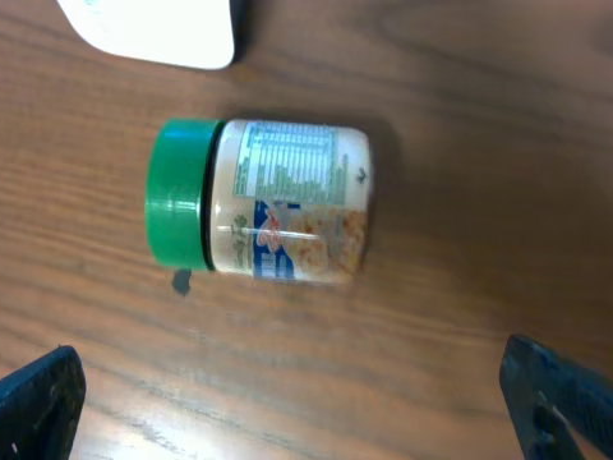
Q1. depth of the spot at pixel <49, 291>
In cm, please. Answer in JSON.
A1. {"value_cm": 20.6}

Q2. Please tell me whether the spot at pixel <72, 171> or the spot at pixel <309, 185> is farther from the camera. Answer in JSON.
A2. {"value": "spot at pixel <72, 171>"}

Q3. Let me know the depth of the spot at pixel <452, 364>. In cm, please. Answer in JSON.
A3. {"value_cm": 20.6}

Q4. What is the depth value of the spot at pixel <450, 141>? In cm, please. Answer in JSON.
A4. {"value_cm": 22.6}

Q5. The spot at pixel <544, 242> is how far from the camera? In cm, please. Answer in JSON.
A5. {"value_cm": 21.8}

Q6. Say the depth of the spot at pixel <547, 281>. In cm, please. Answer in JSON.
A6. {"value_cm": 21.4}

